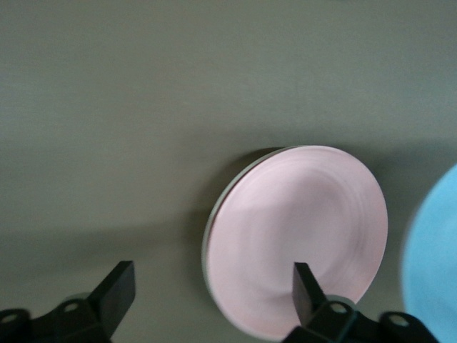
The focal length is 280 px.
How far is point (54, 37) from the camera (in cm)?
21.0
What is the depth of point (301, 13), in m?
0.261
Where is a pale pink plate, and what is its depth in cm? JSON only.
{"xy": [300, 236], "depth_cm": 28.7}
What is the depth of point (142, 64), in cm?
23.1
